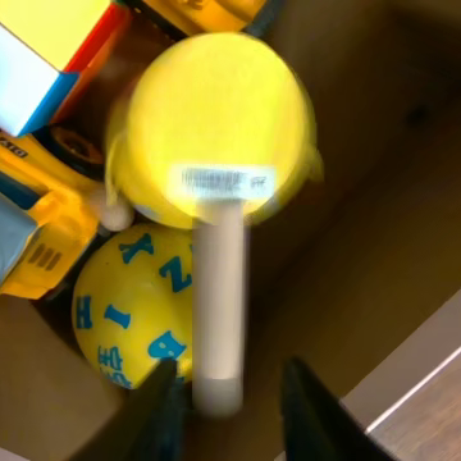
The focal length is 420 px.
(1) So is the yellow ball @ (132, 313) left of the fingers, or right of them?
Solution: Left
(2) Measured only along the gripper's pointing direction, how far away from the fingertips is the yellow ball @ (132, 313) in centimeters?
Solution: 4.0 cm
